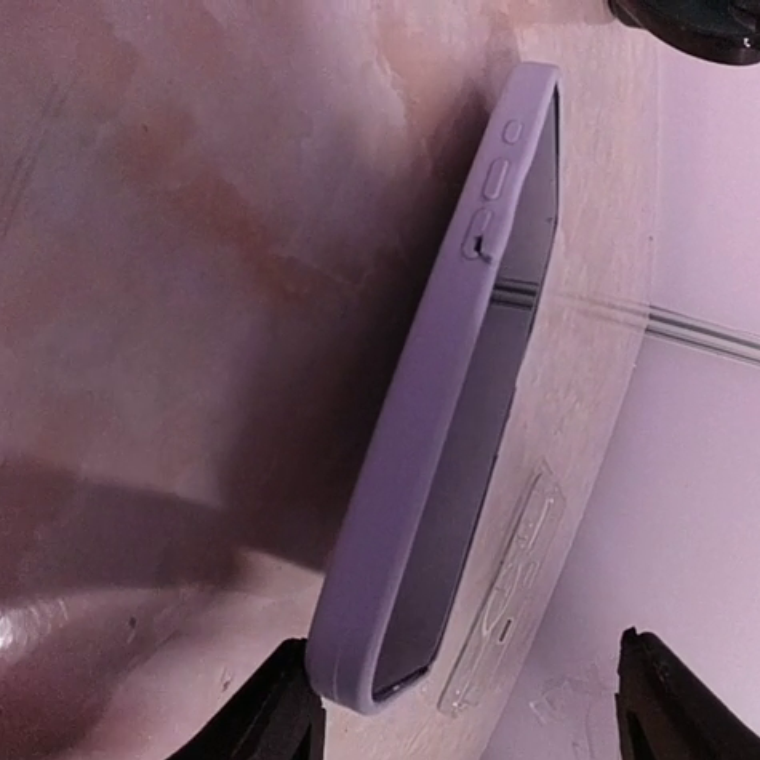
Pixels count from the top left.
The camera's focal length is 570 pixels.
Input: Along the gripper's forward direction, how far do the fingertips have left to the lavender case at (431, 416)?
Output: Moving straight along its axis, the tool tip reaches the level of the lavender case at (431, 416) after 1.6 centimetres.
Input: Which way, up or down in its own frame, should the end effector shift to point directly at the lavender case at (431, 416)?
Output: For pointing at the lavender case at (431, 416), the required vertical shift in the gripper's own frame is up.
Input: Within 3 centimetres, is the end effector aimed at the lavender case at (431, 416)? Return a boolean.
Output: False
